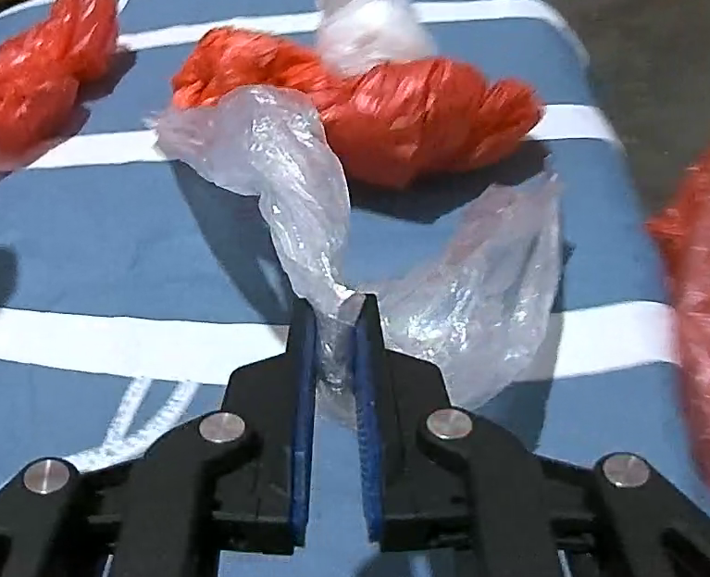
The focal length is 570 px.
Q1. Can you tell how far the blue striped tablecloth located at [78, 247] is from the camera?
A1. ~26.4 centimetres

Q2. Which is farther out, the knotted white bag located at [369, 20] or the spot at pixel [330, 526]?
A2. the knotted white bag located at [369, 20]

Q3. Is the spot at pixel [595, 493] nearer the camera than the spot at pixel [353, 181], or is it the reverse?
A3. the spot at pixel [595, 493]

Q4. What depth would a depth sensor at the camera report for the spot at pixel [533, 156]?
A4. ~26.9 centimetres

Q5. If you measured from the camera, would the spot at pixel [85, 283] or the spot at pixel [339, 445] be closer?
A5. the spot at pixel [339, 445]

